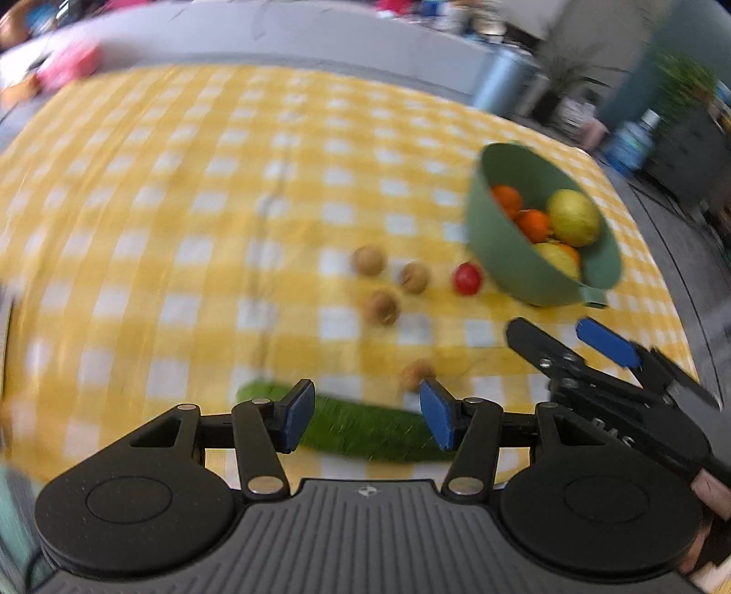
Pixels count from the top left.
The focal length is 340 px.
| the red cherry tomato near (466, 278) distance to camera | 11.7 inches |
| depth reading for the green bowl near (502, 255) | 11.0 inches |
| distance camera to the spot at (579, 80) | 56.0 inches |
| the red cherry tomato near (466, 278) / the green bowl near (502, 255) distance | 1.5 inches |
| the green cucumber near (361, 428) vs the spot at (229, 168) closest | The green cucumber near (361, 428) |
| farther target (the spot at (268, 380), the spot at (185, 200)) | The spot at (185, 200) |
